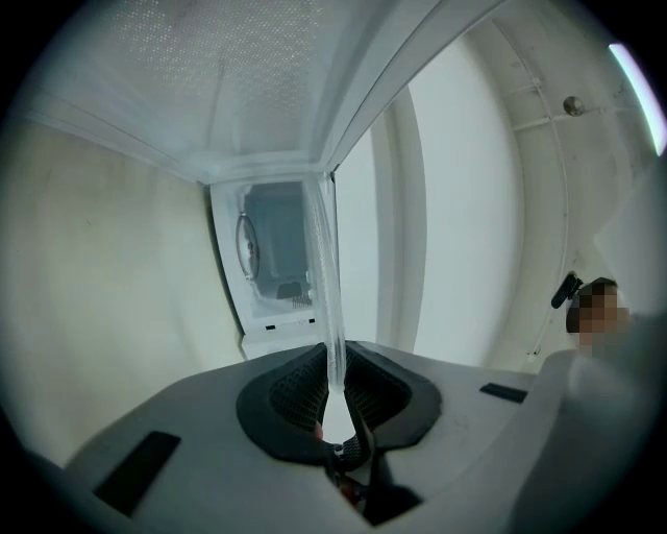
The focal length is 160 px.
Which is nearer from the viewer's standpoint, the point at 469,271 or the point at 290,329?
the point at 290,329

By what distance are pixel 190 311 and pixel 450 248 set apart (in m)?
0.79

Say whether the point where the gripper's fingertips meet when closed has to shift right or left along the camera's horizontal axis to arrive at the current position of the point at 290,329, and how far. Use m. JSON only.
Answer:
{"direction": "left", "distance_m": 0.100}

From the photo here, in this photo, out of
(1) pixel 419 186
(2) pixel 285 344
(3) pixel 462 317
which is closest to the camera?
(2) pixel 285 344

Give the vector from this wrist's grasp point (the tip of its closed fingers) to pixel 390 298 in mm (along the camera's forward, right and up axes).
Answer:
(521, 228, -83)

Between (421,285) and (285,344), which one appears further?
(421,285)

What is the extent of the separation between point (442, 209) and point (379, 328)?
1.801 feet

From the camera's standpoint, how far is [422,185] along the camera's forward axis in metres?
0.47

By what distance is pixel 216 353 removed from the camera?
0.20 meters

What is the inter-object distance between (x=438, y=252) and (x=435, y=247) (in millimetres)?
30

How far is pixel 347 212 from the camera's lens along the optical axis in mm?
508

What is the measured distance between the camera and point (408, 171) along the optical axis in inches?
20.09

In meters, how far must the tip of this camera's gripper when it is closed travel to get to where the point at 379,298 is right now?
0.54

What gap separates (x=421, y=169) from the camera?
462 millimetres

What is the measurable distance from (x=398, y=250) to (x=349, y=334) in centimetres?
39.0

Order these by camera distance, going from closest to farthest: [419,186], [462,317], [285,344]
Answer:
[285,344], [419,186], [462,317]

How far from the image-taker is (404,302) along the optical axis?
632mm

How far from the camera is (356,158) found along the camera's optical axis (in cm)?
47.9

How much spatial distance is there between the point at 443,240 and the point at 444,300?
271 mm

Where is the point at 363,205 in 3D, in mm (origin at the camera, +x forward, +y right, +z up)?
(521, 101, 210)

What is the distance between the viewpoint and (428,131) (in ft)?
1.42

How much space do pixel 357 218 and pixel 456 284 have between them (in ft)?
1.80

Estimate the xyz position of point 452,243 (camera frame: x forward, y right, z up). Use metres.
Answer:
(0.559, 0.492, 0.095)

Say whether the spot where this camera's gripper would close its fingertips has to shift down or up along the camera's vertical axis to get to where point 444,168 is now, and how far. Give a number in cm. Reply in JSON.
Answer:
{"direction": "up", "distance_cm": 43.7}

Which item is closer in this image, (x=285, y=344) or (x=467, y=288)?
(x=285, y=344)

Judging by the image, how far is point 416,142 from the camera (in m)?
0.45

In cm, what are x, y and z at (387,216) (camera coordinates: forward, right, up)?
(55.5, 19.8, 18.6)
